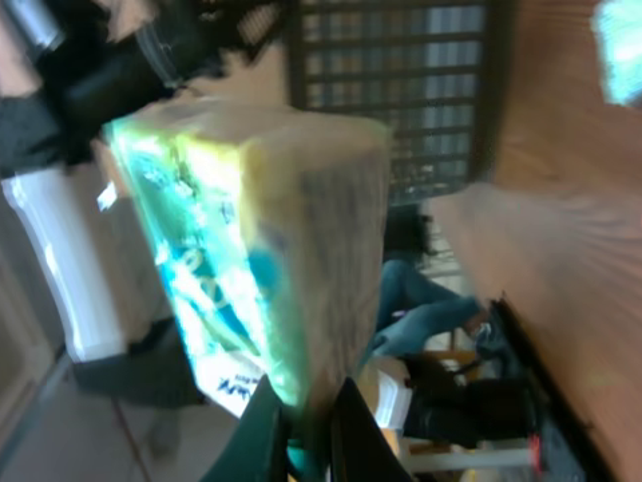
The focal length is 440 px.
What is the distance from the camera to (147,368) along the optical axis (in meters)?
0.398

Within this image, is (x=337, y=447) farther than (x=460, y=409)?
No

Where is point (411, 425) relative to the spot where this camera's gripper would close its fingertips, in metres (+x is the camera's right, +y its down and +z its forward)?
(0.092, 0.152, 0.345)

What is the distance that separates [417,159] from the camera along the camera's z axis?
55.6cm

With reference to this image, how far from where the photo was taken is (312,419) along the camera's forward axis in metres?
0.079

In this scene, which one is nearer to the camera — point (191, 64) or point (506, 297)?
point (191, 64)

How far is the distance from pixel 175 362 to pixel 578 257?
1.250 feet

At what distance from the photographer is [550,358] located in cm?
44.7

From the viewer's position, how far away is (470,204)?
0.657 meters

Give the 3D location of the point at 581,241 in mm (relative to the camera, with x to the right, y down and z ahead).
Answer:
(235, 1, 389)

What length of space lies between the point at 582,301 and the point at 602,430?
0.358 ft

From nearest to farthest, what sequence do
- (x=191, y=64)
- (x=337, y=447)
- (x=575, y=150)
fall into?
(x=337, y=447) < (x=191, y=64) < (x=575, y=150)

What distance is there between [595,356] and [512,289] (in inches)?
6.23

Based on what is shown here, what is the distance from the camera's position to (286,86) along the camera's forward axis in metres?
0.492

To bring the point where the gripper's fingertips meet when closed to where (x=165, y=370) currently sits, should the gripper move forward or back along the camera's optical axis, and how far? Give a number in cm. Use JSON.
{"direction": "forward", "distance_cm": 30.4}

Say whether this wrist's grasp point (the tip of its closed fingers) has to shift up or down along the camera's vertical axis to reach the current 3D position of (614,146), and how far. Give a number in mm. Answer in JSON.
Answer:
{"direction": "up", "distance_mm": 109}

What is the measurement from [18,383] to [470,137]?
336.3 cm

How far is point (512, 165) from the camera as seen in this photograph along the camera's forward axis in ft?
1.687

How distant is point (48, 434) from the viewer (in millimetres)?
3079

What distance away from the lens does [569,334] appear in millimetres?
413

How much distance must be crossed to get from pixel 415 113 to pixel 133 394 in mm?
435

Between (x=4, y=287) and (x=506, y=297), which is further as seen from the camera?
(x=4, y=287)

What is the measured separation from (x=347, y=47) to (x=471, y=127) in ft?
0.621

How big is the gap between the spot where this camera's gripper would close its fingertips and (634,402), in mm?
350

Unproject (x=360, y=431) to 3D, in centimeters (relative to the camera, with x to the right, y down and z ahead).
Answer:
(0.6, 3.0, 6.9)

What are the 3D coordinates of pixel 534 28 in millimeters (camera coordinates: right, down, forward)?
(225, -223, 452)

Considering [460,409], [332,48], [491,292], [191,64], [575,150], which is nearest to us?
[191,64]
